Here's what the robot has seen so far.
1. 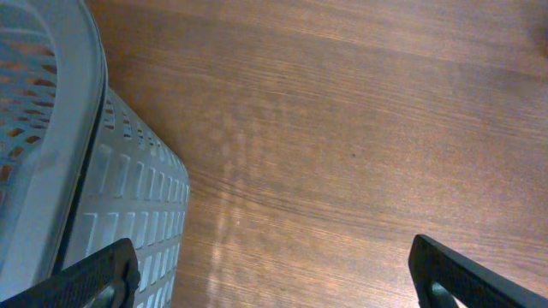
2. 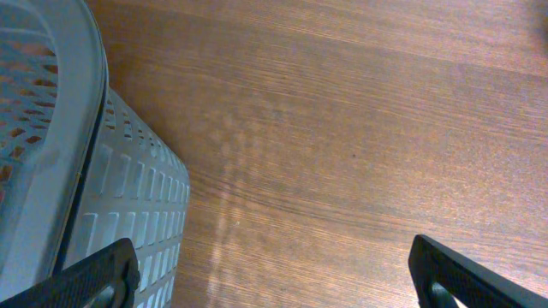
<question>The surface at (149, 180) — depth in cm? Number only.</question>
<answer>23</answer>
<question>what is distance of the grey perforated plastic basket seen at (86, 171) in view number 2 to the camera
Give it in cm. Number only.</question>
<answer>12</answer>
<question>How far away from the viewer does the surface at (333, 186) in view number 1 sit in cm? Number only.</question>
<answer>38</answer>
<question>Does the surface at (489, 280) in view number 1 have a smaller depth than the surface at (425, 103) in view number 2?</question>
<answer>yes</answer>
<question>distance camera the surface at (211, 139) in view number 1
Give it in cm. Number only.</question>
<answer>40</answer>
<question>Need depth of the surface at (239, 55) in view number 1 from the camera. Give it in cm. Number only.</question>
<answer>43</answer>
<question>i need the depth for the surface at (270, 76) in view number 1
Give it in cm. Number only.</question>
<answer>42</answer>
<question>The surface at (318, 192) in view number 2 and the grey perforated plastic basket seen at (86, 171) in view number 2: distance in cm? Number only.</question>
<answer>30</answer>
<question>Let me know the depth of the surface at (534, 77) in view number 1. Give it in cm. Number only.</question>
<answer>40</answer>
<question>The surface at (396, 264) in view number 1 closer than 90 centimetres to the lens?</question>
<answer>yes</answer>
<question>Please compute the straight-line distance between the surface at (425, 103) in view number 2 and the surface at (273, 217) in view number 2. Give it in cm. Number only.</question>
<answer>27</answer>
